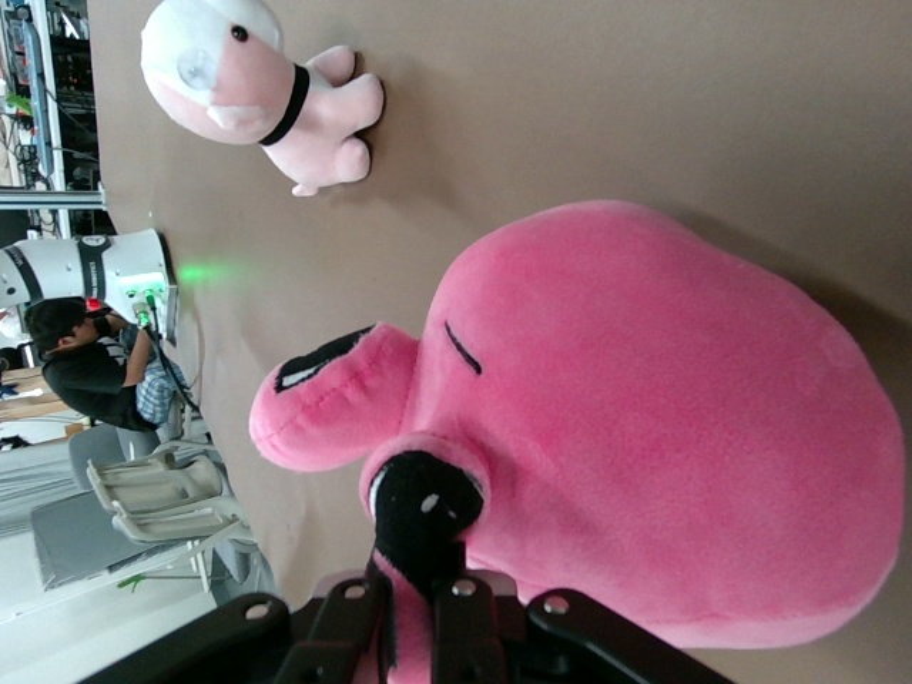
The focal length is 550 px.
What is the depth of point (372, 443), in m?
0.163
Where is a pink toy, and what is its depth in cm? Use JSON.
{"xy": [644, 428], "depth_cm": 15.9}
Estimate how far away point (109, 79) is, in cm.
130.4
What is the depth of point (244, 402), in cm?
88.5
